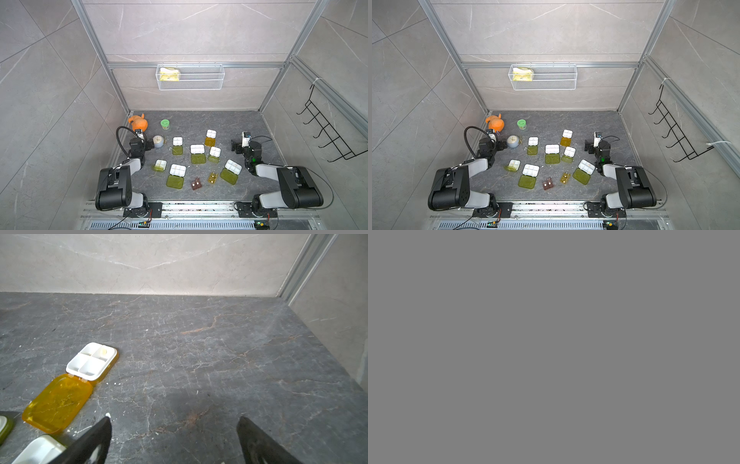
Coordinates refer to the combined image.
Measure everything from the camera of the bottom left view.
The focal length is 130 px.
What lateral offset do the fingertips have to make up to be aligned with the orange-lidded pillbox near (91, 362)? 15.0 centimetres to the left.
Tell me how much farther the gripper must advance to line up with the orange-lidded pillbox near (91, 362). Roughly 12.6 centimetres.
